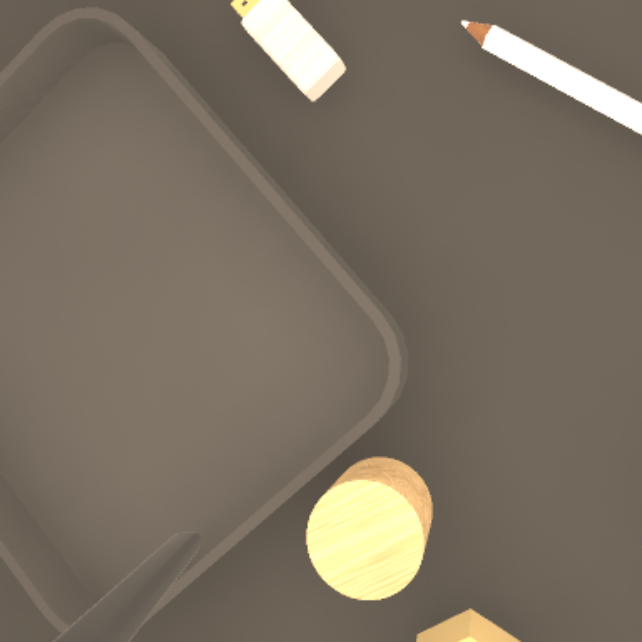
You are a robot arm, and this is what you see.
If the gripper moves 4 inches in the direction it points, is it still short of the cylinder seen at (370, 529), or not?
No
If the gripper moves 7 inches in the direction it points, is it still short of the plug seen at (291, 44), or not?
No
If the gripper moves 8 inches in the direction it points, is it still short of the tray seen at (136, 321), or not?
No
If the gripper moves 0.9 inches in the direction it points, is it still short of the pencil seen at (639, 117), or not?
Yes
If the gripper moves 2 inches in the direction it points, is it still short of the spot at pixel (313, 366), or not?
Yes
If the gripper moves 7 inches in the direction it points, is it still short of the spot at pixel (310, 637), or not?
No
